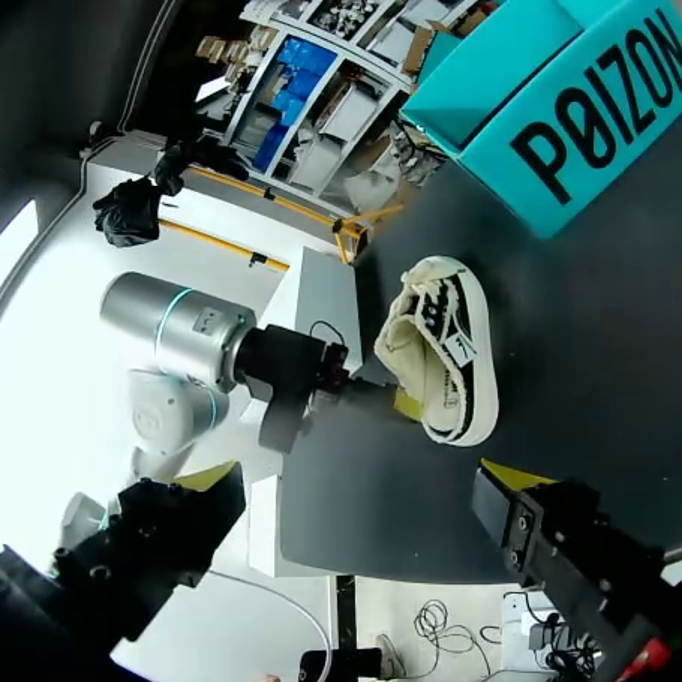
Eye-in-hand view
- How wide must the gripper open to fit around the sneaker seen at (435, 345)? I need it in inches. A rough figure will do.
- 5 in
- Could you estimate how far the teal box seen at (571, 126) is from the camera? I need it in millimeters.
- 184 mm
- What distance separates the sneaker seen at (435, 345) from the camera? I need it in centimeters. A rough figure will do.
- 31 cm
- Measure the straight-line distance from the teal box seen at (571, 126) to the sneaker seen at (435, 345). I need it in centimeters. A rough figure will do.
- 27 cm
